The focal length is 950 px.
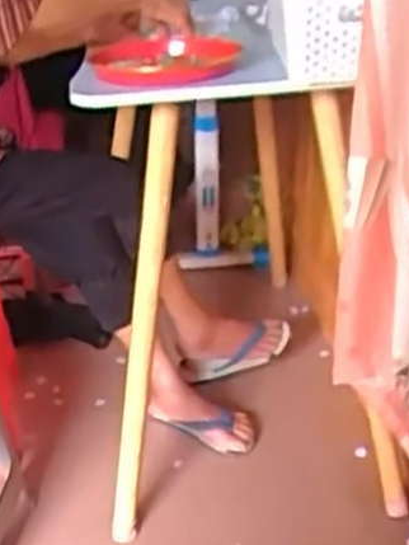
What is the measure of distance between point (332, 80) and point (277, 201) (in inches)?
41.70

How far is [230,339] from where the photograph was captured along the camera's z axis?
6.258 ft

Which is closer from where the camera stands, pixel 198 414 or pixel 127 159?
pixel 127 159

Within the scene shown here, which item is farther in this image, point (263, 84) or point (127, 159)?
point (127, 159)

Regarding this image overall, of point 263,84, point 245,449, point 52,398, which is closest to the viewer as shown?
point 263,84

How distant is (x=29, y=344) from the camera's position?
2.251 meters

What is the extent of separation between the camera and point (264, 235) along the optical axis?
2.475 metres

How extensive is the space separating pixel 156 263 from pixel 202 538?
1.569 feet

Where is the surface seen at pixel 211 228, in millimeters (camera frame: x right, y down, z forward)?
(16, -114, 2534)

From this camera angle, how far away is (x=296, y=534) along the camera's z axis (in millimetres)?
1582

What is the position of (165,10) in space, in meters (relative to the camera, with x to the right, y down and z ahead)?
(-0.059, -0.380, 1.433)

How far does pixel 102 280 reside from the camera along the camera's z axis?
5.693 feet

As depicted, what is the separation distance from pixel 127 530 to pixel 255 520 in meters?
0.234

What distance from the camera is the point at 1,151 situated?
1562 millimetres

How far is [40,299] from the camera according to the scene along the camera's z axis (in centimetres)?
225.5

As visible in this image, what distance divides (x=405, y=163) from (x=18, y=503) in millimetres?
844

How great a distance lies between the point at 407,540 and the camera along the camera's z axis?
60.83 inches

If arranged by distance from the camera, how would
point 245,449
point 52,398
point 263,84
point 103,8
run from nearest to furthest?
point 263,84 → point 103,8 → point 245,449 → point 52,398

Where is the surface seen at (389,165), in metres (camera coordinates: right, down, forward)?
(0.243, -0.139, 1.312)

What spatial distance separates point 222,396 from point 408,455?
1.739 feet

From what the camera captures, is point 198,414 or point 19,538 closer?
point 19,538

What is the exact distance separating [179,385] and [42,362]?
410 mm

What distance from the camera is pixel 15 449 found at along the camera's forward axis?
1.693 metres
